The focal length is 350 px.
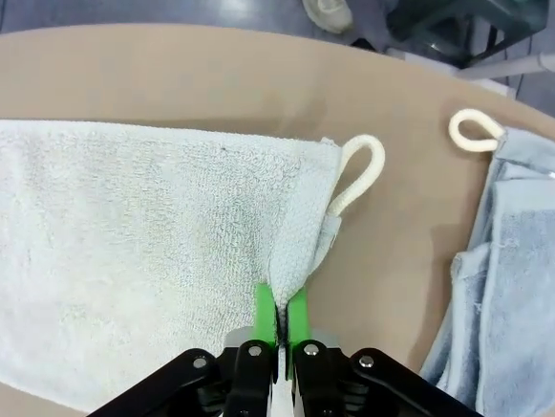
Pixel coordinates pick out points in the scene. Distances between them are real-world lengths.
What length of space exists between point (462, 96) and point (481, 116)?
0.01 meters

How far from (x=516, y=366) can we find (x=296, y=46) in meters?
0.24

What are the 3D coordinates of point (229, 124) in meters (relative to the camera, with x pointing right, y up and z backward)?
(-0.023, 0.040, -0.162)

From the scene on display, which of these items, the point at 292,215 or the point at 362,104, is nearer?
the point at 292,215

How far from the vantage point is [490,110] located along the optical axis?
0.17 meters

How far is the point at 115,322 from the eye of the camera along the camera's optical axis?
16.7cm

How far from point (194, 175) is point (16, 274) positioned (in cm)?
14.0

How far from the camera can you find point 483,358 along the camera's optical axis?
6.81 inches

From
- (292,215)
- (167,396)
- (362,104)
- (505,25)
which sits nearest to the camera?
(167,396)

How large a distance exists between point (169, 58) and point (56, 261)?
12.5 centimetres

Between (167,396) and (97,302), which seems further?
(97,302)

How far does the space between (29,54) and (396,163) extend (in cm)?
21.2

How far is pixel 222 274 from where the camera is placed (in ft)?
0.51

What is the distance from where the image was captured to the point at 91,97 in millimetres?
154

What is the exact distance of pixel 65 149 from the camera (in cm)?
15.5

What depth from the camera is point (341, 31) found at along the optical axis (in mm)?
925

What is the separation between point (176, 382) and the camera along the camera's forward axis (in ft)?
0.29

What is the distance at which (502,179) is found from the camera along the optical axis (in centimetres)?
16.1

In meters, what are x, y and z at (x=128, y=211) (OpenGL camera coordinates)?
(-0.069, -0.001, -0.151)

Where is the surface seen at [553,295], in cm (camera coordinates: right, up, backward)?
(18.7, -5.7, -17.5)

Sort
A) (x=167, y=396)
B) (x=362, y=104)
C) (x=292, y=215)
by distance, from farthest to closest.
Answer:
(x=362, y=104) > (x=292, y=215) > (x=167, y=396)

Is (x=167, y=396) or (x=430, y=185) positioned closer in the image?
(x=167, y=396)

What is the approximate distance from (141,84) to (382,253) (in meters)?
0.15
